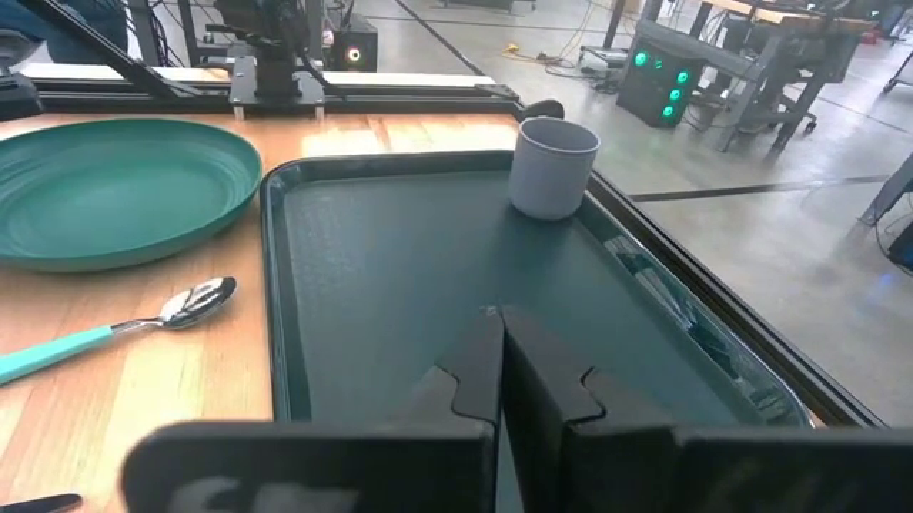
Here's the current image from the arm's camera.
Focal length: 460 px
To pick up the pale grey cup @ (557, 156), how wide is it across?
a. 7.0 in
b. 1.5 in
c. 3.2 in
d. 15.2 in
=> c. 3.2 in
